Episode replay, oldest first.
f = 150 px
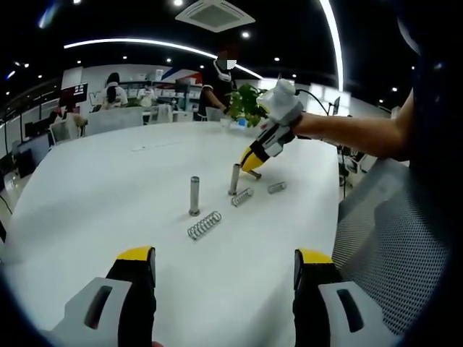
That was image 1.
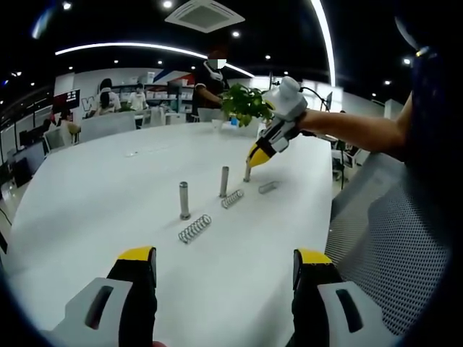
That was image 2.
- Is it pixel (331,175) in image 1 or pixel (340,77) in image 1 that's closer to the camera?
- pixel (331,175) in image 1
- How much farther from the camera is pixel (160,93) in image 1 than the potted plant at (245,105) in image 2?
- 303.3 cm
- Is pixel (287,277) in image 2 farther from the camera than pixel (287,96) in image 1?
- nope
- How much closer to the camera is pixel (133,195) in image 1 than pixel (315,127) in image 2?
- 3.5 cm
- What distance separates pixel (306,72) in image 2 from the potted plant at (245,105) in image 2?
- approx. 463.6 cm
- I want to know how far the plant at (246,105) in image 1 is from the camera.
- approx. 78.0 cm
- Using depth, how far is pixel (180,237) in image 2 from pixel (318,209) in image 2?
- approx. 26.2 cm
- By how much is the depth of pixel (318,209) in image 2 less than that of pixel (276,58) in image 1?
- 304.9 cm
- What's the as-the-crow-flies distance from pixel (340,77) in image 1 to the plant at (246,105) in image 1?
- approx. 448.1 cm
